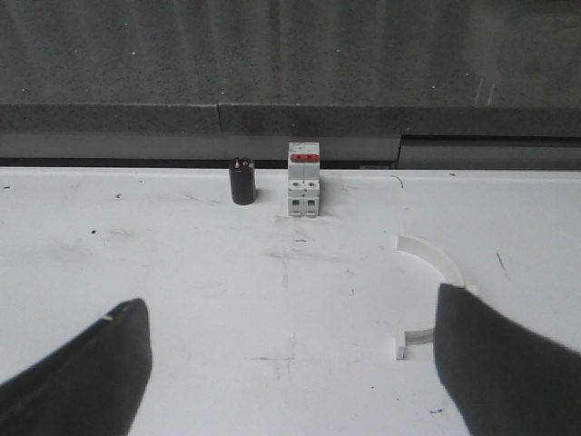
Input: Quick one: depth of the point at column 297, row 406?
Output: 35.4 cm
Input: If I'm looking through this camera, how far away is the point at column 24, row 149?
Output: 59.7 cm
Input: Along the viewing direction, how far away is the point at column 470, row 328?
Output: 9.8 cm
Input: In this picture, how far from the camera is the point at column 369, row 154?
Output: 59.0 cm
